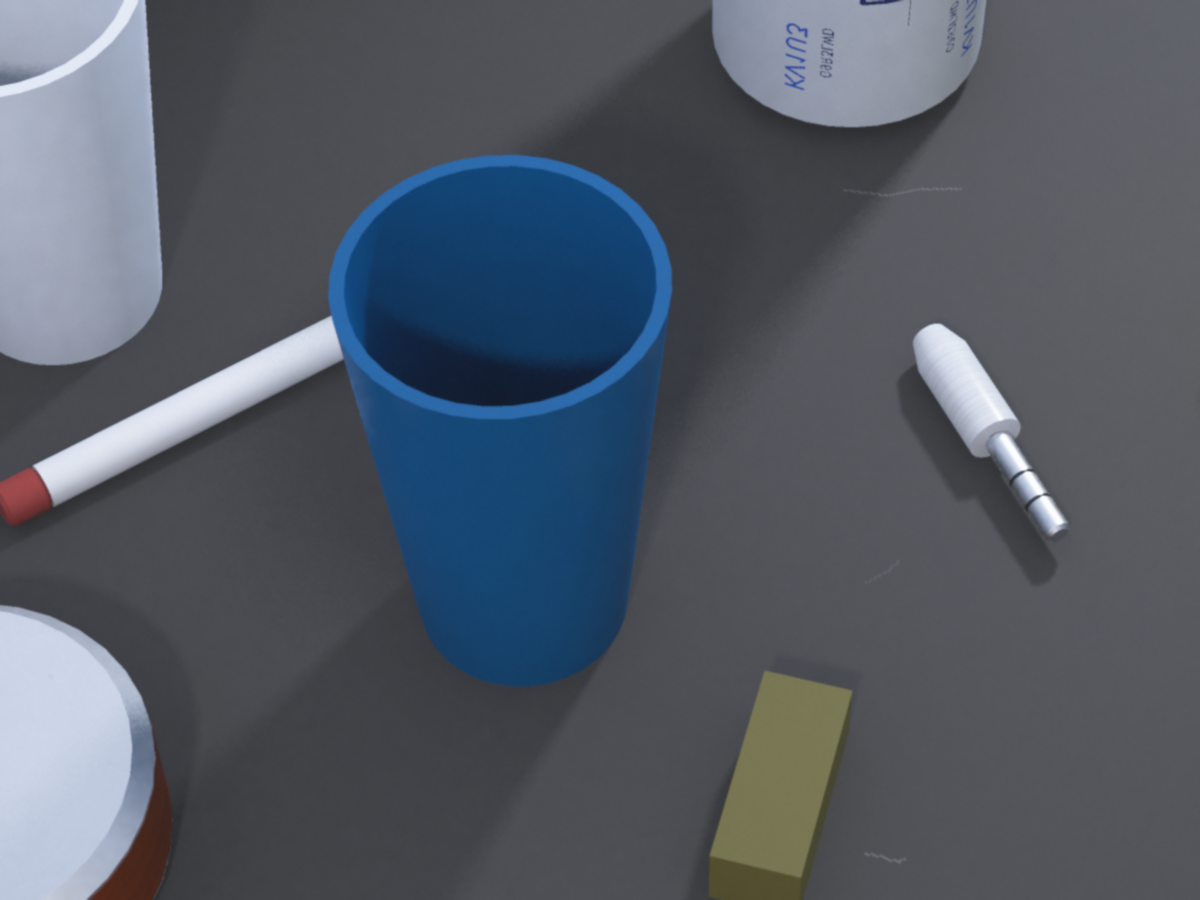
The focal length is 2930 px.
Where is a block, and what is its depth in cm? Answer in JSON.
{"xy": [780, 790], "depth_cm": 60.6}
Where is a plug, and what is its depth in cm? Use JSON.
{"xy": [983, 420], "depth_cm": 66.9}
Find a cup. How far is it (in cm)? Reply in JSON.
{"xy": [508, 329], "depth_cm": 62.2}
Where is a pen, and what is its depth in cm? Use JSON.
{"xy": [168, 422], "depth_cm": 67.7}
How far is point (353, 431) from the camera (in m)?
0.686
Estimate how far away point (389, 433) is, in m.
0.570
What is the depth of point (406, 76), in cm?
75.4
